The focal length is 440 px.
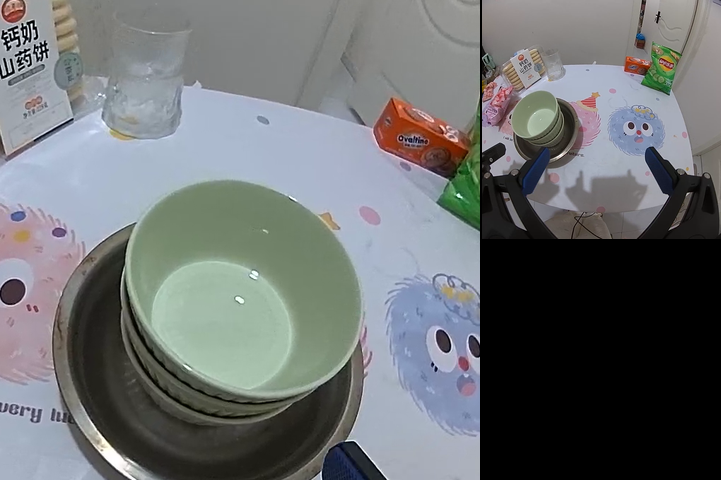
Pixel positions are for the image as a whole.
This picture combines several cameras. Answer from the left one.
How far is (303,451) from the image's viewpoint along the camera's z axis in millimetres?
224

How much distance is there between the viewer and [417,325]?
1.214 ft

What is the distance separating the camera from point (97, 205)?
0.345 m

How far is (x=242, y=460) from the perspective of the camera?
0.775ft

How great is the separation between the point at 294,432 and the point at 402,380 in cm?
13.0

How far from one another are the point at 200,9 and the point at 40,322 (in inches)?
36.01

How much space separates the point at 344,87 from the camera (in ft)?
7.320

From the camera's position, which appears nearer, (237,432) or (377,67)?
(237,432)

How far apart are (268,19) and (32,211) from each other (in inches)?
34.59

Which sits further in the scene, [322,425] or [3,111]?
[3,111]

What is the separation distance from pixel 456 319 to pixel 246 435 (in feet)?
0.848

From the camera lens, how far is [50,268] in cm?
29.6

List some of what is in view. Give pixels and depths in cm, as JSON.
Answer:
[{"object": "steel plate", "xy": [141, 460], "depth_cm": 19.4}]

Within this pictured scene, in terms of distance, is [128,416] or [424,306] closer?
[128,416]

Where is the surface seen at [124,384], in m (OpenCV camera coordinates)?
(-0.071, 0.090, 0.254)

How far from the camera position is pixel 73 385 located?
7.83 inches

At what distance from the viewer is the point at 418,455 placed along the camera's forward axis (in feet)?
0.959

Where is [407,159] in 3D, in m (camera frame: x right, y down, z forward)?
(0.222, -0.111, 0.538)
